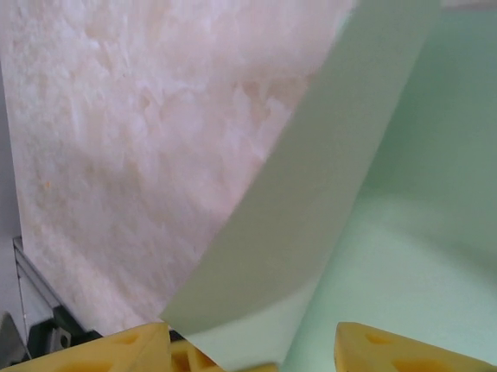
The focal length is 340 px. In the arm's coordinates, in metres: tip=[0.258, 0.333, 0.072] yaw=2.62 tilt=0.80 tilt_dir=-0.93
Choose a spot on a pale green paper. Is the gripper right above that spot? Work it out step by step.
Pale green paper: pixel (428, 267)
Going straight down, the gripper lands at: (355, 280)
Offset right in the picture ~ 0.027 m
Offset up in the picture ~ 0.012 m
Picture right, in the arm's axes = (cos(yaw), sin(yaw)) = (cos(2.62), sin(2.62)) = (-0.867, 0.498)
Picture up, in the arm's axes = (-sin(yaw), cos(yaw)) = (-0.498, -0.867)
Move = offset right * picture right + offset up * picture up = 0.027 * (-0.867, 0.498) + 0.012 * (-0.498, -0.867) = (-0.029, 0.003) m
New position = tip + move = (0.258, 0.333) + (-0.029, 0.003) = (0.229, 0.336) m
Length of the move = sqrt((-0.029)**2 + 0.003**2) = 0.029 m
Lined up (within 0.02 m)? 0.029 >= 0.02, so no
